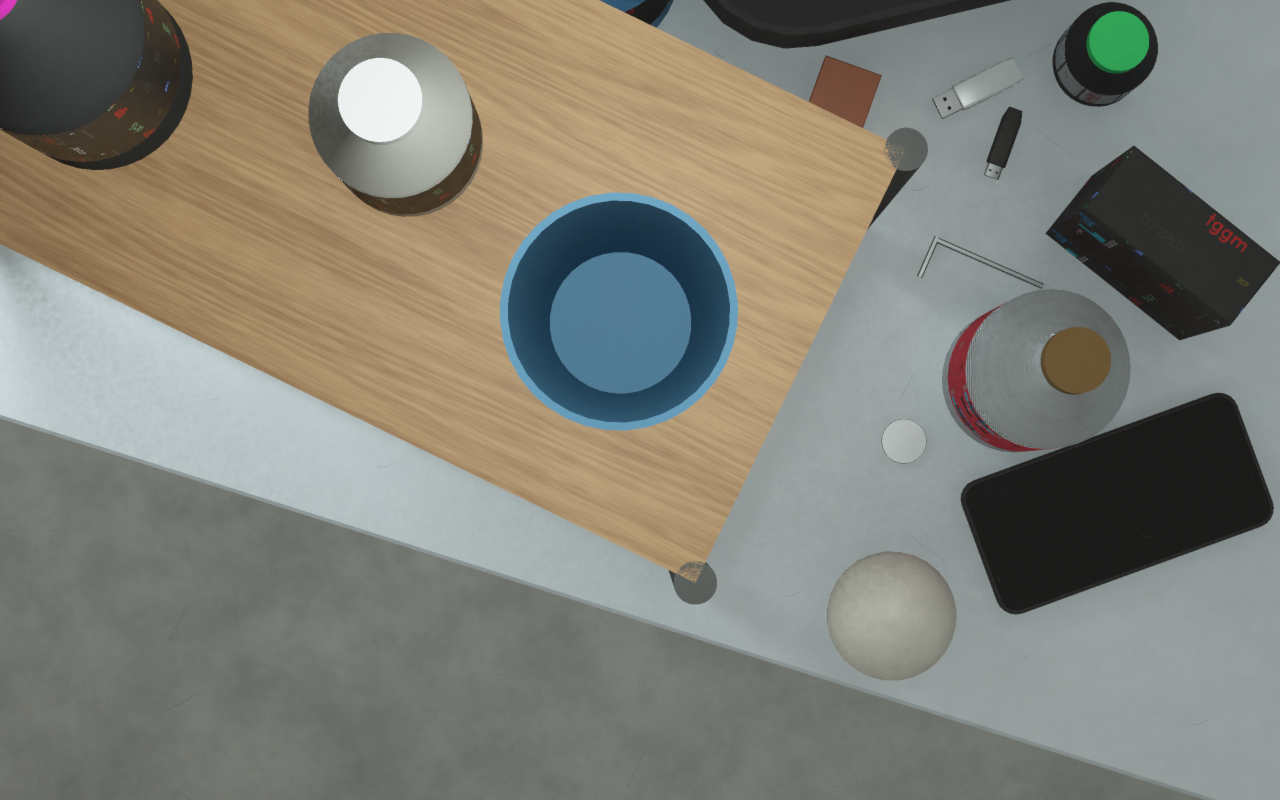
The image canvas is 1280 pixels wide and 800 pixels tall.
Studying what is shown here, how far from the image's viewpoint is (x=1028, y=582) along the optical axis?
6.687ft

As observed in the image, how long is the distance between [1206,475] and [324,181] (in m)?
0.655

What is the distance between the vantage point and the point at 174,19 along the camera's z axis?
5.101 ft

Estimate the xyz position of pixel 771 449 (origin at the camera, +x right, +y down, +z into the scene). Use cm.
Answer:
(6.9, 2.6, 204.8)

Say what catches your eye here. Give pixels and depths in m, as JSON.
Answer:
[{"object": "plug", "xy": [1003, 142], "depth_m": 2.046}, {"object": "ball", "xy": [891, 616], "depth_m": 1.979}]

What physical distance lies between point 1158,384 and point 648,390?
0.576m

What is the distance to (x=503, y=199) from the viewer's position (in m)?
1.555

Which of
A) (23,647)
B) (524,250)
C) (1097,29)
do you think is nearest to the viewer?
(524,250)

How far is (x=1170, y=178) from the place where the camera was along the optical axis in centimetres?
187.1

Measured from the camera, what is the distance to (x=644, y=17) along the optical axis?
6.444 feet

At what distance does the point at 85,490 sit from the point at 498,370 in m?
1.272

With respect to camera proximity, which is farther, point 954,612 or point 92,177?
point 954,612

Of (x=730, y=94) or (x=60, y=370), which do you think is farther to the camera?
(x=60, y=370)

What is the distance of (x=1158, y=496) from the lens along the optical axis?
2.039 m

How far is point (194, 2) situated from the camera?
5.108 ft

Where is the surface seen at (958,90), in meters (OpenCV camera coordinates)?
(0.167, -0.162, 2.044)

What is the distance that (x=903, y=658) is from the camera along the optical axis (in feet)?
6.518

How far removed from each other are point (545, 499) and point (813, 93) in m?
0.526
